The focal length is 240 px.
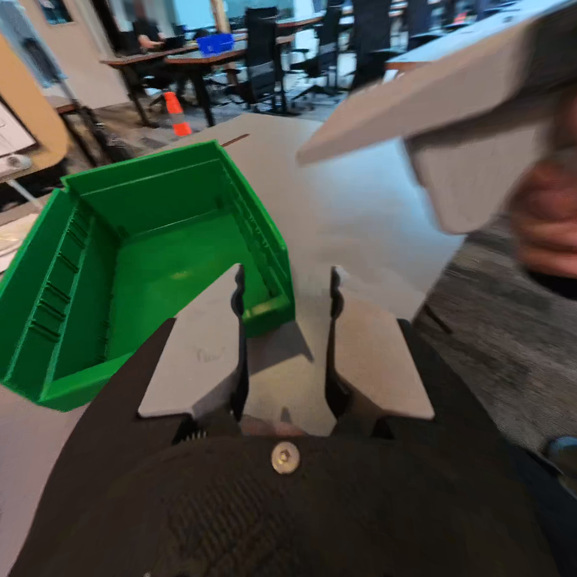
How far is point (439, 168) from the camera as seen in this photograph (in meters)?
0.086

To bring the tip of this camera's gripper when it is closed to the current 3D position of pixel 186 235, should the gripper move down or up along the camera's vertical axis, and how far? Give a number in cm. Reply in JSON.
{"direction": "up", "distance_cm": 6.8}

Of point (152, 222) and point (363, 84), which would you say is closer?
point (152, 222)

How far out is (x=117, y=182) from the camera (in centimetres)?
33.9

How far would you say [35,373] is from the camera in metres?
0.178

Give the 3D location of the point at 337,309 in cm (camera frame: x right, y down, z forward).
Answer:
(2.0, 0.8, 9.7)

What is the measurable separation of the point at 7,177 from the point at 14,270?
0.226 m

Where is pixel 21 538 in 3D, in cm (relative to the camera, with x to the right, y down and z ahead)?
(-18.3, 17.1, 16.6)

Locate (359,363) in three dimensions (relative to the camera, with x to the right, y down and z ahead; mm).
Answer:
(22, 23, 75)

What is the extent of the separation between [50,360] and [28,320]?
0.035 meters

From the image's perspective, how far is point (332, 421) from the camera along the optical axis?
0.634 feet

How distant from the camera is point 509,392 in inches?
33.76

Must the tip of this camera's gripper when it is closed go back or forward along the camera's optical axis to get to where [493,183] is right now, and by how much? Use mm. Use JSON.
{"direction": "back", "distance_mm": 67}

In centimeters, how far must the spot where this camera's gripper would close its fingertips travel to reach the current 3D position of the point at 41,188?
215.0

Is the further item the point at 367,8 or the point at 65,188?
the point at 367,8

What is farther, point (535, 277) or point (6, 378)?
point (6, 378)

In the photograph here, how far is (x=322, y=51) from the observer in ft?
9.839

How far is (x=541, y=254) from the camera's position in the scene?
0.116 metres

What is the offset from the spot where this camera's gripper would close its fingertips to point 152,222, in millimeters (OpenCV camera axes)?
(-220, -92, 240)

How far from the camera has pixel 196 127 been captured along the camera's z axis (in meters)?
3.418

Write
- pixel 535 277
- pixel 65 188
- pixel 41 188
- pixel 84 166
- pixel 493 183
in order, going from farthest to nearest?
pixel 84 166 > pixel 41 188 > pixel 65 188 > pixel 535 277 > pixel 493 183

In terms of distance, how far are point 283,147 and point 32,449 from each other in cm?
63.5

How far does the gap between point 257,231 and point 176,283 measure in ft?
0.462

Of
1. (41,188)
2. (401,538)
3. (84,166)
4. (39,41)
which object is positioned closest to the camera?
(401,538)

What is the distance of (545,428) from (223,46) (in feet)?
11.553

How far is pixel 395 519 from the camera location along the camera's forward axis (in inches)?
1.65

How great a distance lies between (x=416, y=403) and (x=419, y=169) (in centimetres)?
7.8
